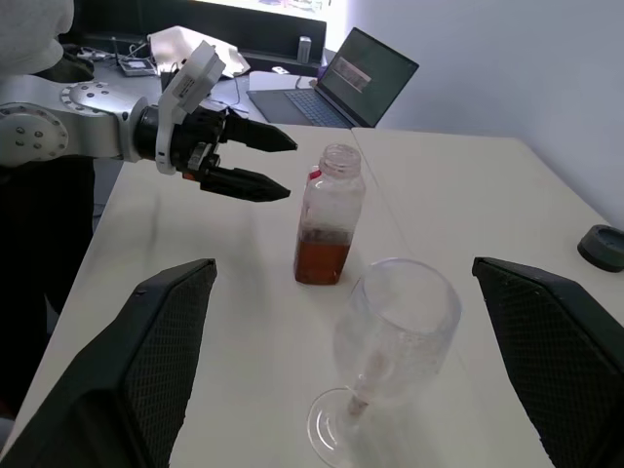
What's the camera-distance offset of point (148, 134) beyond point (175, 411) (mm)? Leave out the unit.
273

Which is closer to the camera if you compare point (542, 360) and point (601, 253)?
point (542, 360)

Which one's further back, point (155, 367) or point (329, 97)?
point (329, 97)

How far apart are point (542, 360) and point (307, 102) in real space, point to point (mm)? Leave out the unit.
1119

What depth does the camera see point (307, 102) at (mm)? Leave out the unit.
1115

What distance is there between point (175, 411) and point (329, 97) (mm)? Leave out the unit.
1178

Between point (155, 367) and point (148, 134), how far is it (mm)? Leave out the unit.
324

